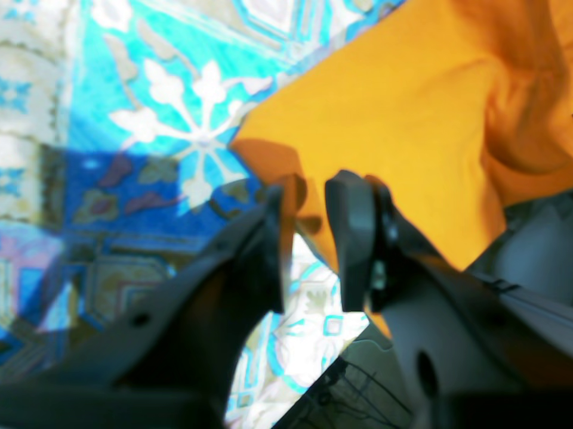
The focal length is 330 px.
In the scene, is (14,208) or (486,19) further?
(486,19)

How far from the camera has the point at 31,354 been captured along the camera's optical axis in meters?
0.14

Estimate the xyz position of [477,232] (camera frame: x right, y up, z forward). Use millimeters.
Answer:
(124, -12, 196)

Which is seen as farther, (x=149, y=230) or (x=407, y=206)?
(x=407, y=206)

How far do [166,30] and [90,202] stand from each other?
0.237 ft

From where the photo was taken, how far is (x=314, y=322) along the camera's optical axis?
7.69 inches

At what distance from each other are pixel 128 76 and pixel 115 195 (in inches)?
1.78

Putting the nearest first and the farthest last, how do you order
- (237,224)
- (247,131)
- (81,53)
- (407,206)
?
1. (237,224)
2. (81,53)
3. (247,131)
4. (407,206)

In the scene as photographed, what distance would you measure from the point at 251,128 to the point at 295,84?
29mm

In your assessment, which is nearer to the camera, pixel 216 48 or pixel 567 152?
pixel 216 48

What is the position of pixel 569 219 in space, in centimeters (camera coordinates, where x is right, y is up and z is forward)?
(90.2, -1.6, 92.2)

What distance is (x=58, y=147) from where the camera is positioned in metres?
0.13

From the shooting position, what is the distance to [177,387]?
0.06m

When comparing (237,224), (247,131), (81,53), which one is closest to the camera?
(237,224)

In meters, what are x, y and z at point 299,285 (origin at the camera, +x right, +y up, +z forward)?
(0.008, -0.040, 0.186)

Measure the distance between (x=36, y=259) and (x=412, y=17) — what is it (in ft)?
0.65

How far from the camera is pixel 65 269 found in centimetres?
13.4

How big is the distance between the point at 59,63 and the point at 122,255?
7.2cm

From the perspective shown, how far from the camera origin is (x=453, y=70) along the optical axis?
6.60 inches

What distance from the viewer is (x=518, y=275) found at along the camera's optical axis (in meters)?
0.88

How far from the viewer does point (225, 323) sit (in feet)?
0.28

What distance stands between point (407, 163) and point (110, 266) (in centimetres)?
15.0

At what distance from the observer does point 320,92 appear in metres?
0.15
